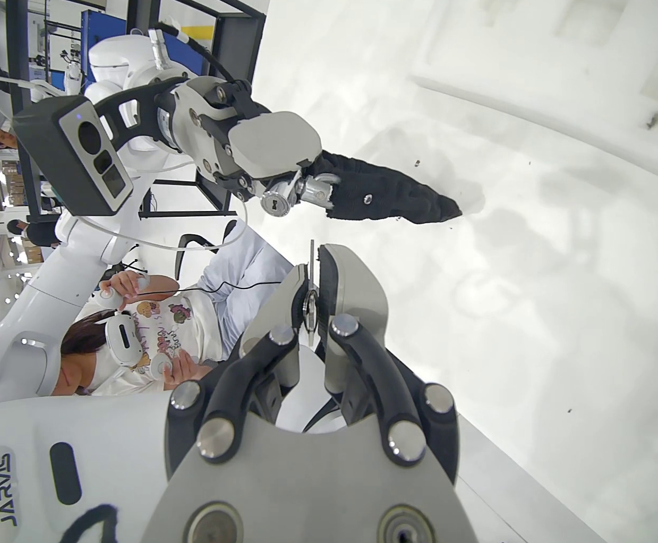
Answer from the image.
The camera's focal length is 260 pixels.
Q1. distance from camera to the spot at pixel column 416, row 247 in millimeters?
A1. 392 millimeters, roughly.

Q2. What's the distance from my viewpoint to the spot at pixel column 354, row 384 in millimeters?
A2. About 80 millimeters from the camera.

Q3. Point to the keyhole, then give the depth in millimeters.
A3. column 274, row 202, 154 millimeters

